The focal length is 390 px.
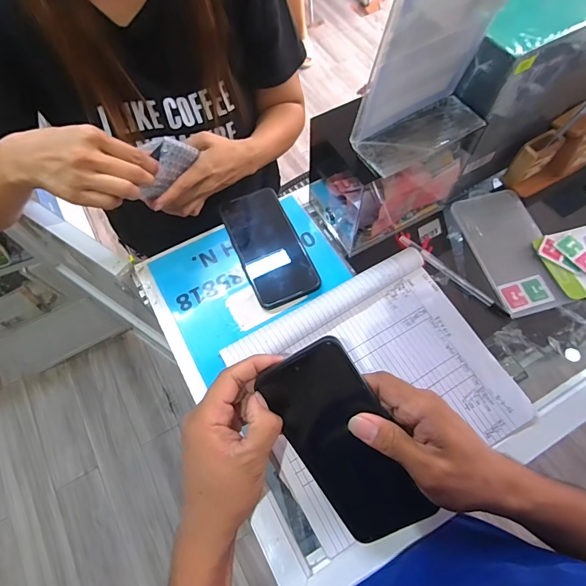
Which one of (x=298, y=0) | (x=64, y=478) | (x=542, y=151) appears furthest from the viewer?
(x=298, y=0)

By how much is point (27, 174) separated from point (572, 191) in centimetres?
80.5

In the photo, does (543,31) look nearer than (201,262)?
Yes

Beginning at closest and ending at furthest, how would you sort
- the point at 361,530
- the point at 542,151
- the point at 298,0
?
1. the point at 361,530
2. the point at 542,151
3. the point at 298,0

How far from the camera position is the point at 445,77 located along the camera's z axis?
358mm

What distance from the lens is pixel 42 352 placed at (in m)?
1.528

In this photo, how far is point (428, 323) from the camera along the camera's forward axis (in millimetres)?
430

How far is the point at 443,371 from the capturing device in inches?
16.10

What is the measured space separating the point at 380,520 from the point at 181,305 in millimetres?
304

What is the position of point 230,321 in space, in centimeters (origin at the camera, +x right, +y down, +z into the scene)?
(-7.2, 3.3, 44.9)

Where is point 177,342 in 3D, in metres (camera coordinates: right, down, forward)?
(-0.132, 0.056, 0.438)

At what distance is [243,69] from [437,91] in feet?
0.921

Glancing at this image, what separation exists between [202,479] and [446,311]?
0.993 feet

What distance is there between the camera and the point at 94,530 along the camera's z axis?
124.7cm

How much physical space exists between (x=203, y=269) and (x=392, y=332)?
240mm

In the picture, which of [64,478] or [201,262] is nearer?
[201,262]

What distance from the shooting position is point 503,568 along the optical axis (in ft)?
0.909

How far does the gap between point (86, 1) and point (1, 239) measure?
0.818 m

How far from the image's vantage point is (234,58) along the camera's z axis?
1.683ft

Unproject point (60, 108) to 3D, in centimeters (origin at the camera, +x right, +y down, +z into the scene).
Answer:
(-30.1, -23.8, 49.9)

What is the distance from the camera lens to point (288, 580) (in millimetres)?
339

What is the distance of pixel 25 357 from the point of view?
151.7cm

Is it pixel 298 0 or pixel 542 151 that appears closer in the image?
pixel 542 151
